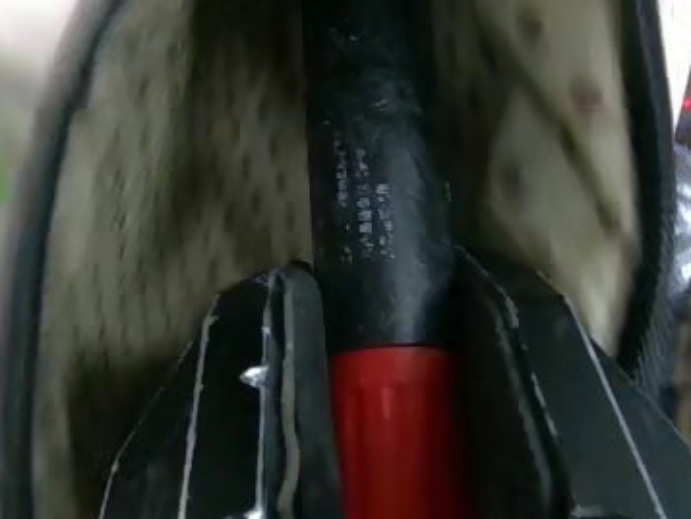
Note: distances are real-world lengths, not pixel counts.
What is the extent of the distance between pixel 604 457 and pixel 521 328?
0.016 metres

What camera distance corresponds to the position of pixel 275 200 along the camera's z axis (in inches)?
5.08

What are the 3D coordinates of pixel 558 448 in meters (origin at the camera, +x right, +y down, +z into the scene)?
(0.017, 0.015, 0.065)

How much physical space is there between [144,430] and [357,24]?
0.193 ft

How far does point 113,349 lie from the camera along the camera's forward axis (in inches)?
3.61

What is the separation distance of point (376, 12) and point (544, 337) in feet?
0.157

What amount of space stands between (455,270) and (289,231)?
40 mm

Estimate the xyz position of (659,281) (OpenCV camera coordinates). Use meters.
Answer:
(0.038, 0.003, 0.096)

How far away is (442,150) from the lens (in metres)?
0.098

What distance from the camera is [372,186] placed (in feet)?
0.306

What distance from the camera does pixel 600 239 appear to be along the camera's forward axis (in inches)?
3.67

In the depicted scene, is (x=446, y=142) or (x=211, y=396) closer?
(x=211, y=396)

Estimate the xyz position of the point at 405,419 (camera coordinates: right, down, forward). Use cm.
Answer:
(0.6, 1.8, 8.7)

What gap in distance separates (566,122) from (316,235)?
33 millimetres

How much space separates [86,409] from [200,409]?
24 mm

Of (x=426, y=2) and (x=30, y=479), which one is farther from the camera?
(x=426, y=2)

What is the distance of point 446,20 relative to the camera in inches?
3.86

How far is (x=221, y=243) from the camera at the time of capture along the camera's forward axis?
132 millimetres

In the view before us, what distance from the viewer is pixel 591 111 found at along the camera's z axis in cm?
8.9

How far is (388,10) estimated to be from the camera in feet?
0.319
